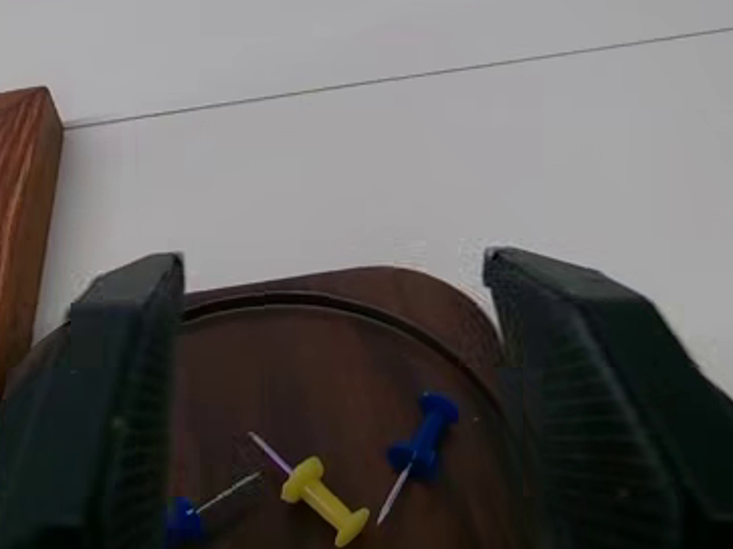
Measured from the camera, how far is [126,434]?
0.064 metres

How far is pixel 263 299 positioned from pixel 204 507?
0.044 m

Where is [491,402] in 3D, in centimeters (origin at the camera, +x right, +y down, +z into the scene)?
(2.2, 2.3, 15.0)

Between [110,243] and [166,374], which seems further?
[110,243]

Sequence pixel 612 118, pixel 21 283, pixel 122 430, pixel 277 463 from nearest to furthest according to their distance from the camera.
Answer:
pixel 122 430 → pixel 277 463 → pixel 21 283 → pixel 612 118

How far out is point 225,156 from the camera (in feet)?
0.678

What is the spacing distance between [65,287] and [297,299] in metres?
0.055

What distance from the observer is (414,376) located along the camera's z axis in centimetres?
15.4

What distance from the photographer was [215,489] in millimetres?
141

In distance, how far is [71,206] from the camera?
7.65 inches

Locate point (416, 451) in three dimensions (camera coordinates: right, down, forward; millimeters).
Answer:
(8, 30, 142)

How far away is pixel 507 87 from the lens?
22.3 cm

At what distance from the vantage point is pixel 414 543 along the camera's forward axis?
5.29 inches

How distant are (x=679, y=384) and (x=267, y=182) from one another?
140 millimetres

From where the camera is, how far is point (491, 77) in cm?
22.6

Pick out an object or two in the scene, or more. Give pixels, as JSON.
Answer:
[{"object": "tray", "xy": [318, 366]}]

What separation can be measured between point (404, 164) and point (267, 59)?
0.215ft

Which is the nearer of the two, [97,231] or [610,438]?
[610,438]
